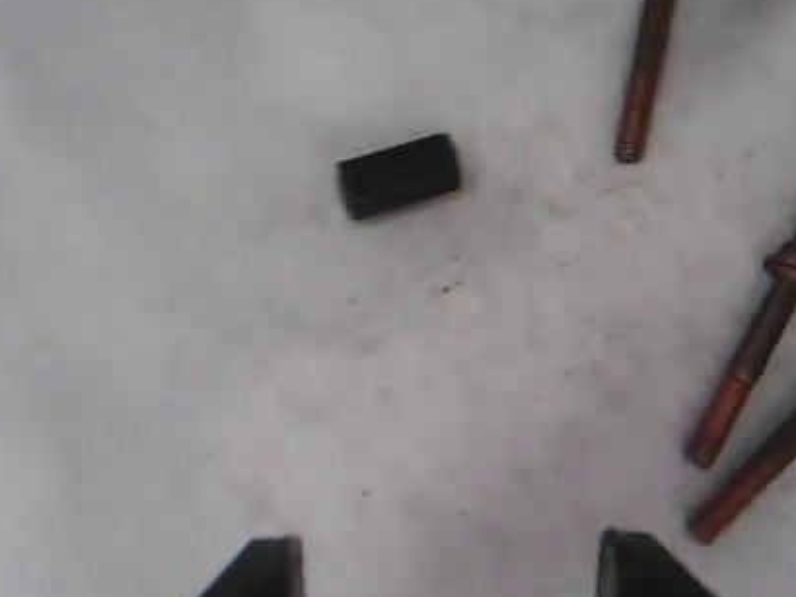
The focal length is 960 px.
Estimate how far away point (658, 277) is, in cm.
29.2
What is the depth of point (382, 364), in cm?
27.8
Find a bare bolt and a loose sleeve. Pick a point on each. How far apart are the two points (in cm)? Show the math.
Bare bolt: at (649, 47), depth ≈ 29.6 cm
Loose sleeve: at (396, 175), depth ≈ 27.1 cm
Difference in the image plane ≈ 8.8 cm
Depth difference = 29.6 - 27.1 = 2.5 cm
Straight-line distance = √(difference in the image plane² + depth difference²) = √(8.8² + 2.5²) = 9.1 cm
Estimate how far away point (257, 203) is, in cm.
27.7
